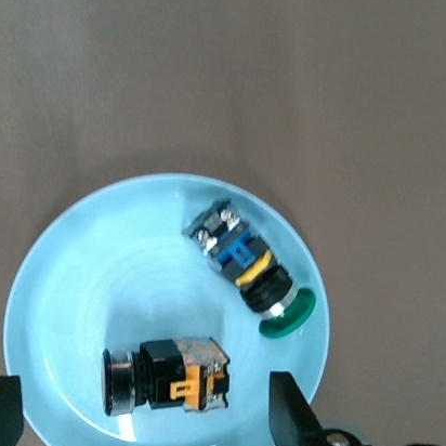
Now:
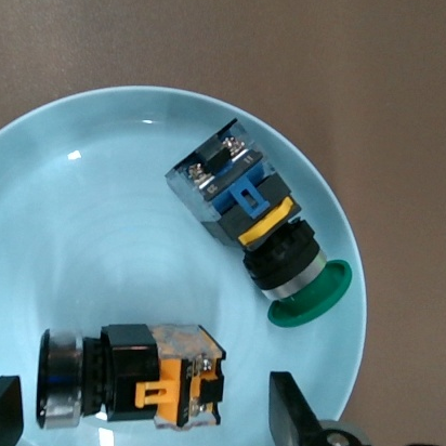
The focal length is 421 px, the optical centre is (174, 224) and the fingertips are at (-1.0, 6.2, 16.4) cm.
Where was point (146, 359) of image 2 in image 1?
[176, 367]
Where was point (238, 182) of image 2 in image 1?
[233, 243]
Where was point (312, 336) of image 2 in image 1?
[291, 343]
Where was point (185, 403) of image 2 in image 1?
[204, 394]
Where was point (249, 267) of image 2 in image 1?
[244, 297]
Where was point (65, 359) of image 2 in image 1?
[122, 369]
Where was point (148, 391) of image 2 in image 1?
[179, 388]
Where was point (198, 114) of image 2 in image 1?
[203, 190]
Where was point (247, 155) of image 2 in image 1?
[238, 225]
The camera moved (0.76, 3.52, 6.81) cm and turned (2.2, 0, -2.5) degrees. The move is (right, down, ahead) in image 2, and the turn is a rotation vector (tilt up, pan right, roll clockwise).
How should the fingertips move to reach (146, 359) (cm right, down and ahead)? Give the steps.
Same point in image 1: (176, 367)
Lens distortion: small
With the camera's turn undone = (176, 367) rotated by (-2.2, 0, 2.5) degrees = (169, 385)
Parallax in y = 385 − 359 = 26 px
Pixels from centre = 385 − 224 = 161 px
Depth = (focal length × move down − pixels from centre × move ahead) ÷ parallax = (421 × 3.52 − 161 × 6.81) ÷ 26 = (1481.92 − 1096.41) ÷ 26 = 385.51 ÷ 26 = 14.8 cm
Right of the camera = (x − centre x) × depth ÷ focal length = (146 − 174) × 14.8 ÷ 421 = -1.0 cm
Down from the camera = (y − centre y) × depth ÷ focal length = (359 − 224) × 14.8 ÷ 421 = 4.7 cm
From the fingertips = (right, down, depth) − fingertips = (-1.0, 4.7, 14.8) − (-1.0, 6.2, 16.4) = (0.0, -1.5, -1.6) cm
Between the fingers? maybe
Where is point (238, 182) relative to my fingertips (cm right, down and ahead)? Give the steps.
Same point in image 1: (233, 243)
Lens distortion: small
With the camera's turn undone = (233, 243) rotated by (-2.2, 0, 2.5) degrees = (232, 262)
Parallax in y = 262 − 182 = 80 px
Pixels from centre = 262 − 224 = 38 px
Depth = (focal length × move down − pixels from centre × move ahead) ÷ parallax = (421 × 3.52 − 38 × 6.81) ÷ 80 = (1481.92 − 258.78) ÷ 80 = 1223.14 ÷ 80 = 15.3 cm
Right of the camera = (x − centre x) × depth ÷ focal length = (238 − 174) × 15.3 ÷ 421 = 2.3 cm
Down from the camera = (y − centre y) × depth ÷ focal length = (182 − 224) × 15.3 ÷ 421 = -1.5 cm
From the fingertips = (right, down, depth) − fingertips = (2.3, -1.5, 15.3) − (-1.0, 6.2, 16.4) = (3.3, -7.7, -1.1) cm
Between the fingers? no
